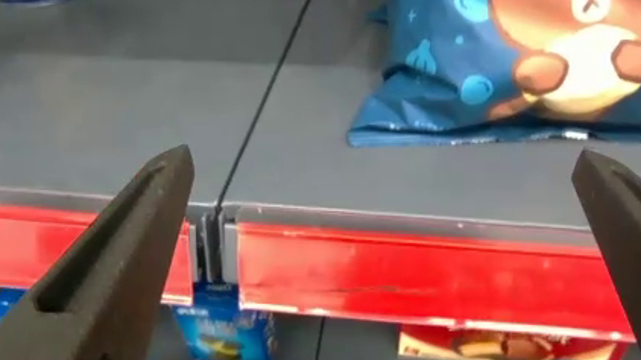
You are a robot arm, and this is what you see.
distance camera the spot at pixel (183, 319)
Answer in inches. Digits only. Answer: 21.6
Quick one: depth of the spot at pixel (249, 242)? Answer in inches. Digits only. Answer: 8.7
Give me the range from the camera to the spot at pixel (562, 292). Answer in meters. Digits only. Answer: 0.205
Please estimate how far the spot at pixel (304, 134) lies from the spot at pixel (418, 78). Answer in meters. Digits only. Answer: 0.067
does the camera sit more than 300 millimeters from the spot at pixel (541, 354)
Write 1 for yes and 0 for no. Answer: 1
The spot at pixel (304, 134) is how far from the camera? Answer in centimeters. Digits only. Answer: 26.7
